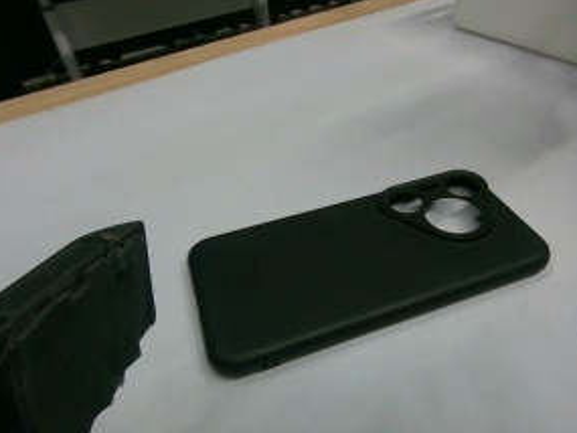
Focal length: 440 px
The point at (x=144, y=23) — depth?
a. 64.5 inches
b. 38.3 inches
a
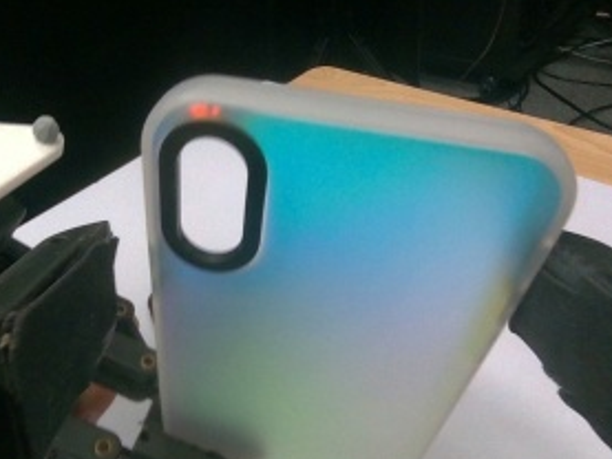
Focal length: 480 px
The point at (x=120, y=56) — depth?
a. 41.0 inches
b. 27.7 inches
a
